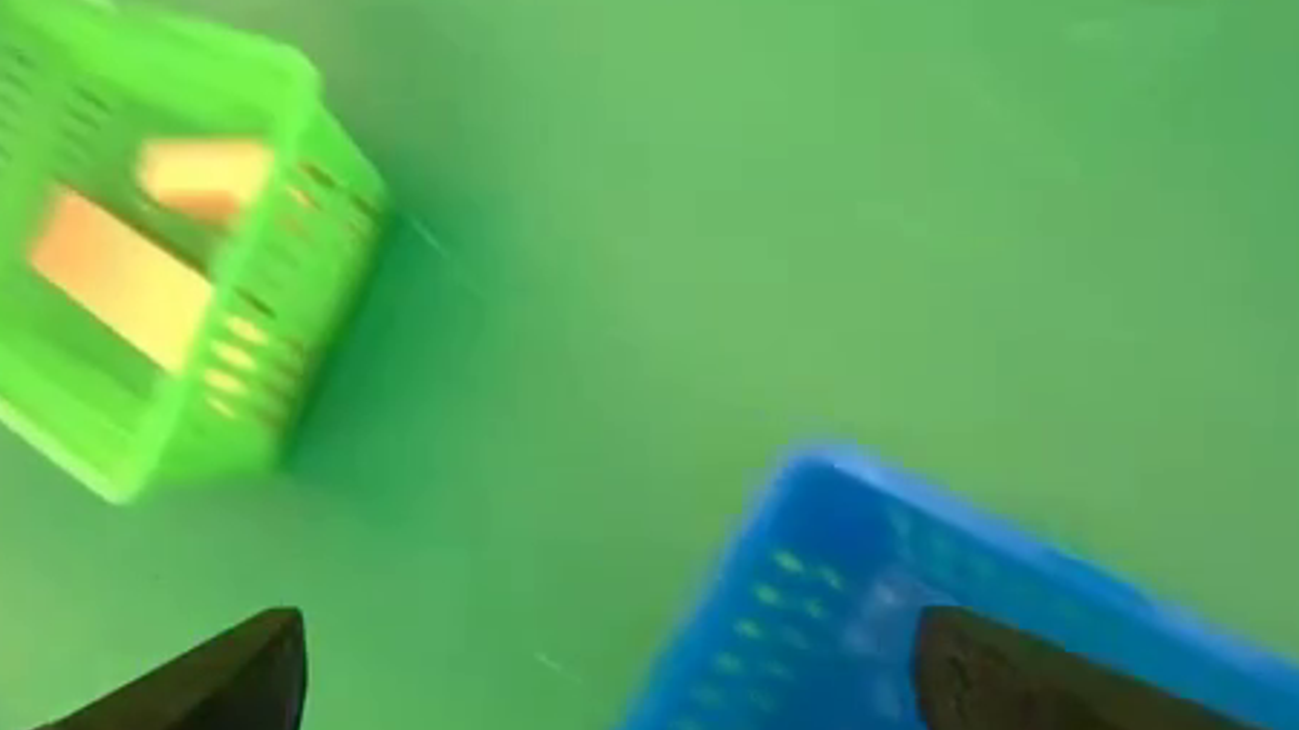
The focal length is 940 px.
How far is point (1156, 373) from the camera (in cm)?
17.4
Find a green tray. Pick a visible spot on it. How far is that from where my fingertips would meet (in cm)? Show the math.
Where the fingertips would meet: at (604, 644), depth ~ 10.9 cm
Green tray: at (90, 73), depth ~ 29.8 cm
Ahead = object depth - fingertip depth = 29.8 - 10.9 = 18.9 cm
Right of the fingertips ~ -14.6 cm
Down from the fingertips ~ -15.0 cm
Total distance = sqrt(ahead**2 + right**2 + down**2) = sqrt(18.9**2 + (-14.6)**2 + (-15.0)**2) = 28.2 cm
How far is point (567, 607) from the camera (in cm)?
22.1
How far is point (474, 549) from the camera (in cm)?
23.4
